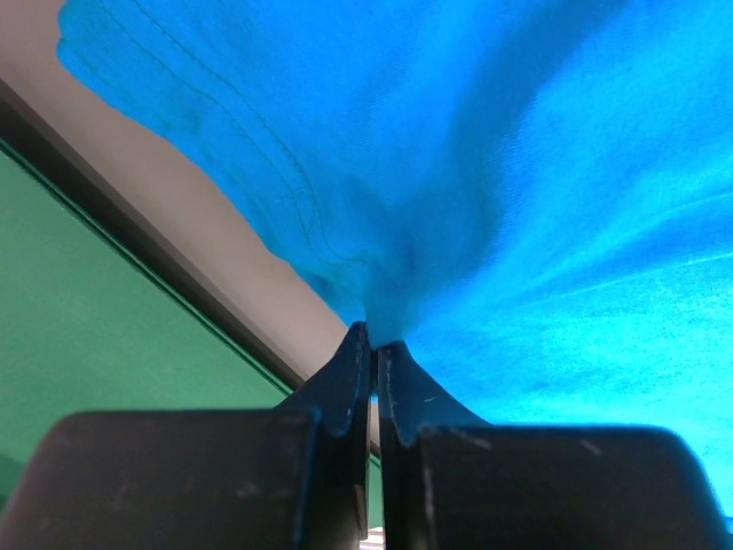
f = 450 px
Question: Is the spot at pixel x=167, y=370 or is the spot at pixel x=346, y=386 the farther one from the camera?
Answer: The spot at pixel x=167, y=370

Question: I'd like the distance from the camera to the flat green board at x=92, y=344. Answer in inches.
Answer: Roughly 7 in

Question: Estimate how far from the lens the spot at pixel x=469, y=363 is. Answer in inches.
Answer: Roughly 7 in

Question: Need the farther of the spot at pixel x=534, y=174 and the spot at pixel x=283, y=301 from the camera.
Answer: The spot at pixel x=283, y=301

